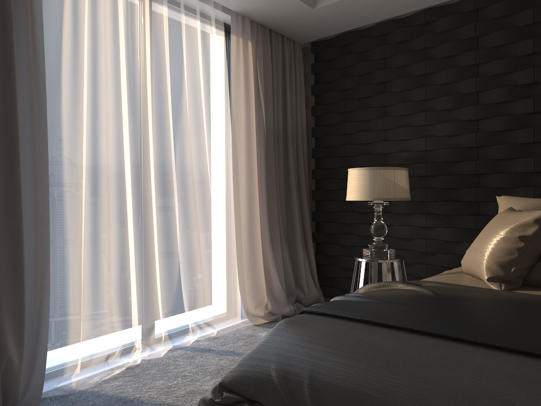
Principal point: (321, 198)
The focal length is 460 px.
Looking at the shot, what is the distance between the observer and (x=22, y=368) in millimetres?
2139

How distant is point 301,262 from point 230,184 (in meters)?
0.98

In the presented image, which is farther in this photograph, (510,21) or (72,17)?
(510,21)

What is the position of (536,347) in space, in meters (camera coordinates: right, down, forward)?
(0.61, 0.42, 1.32)

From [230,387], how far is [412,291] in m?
0.85

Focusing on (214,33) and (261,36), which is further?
(261,36)

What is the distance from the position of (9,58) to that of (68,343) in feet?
4.93

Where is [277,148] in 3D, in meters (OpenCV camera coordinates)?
(-0.39, -0.45, 4.14)

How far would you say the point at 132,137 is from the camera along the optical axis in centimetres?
294

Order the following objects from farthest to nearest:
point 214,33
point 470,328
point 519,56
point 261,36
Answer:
1. point 261,36
2. point 214,33
3. point 519,56
4. point 470,328

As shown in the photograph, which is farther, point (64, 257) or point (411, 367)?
point (64, 257)

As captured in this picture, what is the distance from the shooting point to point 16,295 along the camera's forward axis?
2.16 m

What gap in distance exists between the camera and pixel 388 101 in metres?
3.85

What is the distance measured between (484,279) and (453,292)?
0.26 m

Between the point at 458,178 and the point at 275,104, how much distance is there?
1.69 m

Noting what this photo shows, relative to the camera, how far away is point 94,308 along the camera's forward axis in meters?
2.72

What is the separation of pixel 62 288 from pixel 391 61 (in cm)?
289

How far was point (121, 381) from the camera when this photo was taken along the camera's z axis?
8.66ft

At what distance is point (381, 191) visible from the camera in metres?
3.13

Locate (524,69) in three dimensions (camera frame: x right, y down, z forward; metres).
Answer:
(1.38, -0.88, 3.16)

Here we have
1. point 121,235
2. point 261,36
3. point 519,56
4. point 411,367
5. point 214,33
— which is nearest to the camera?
point 411,367

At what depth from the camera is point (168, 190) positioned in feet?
10.2

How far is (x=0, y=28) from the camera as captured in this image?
222cm
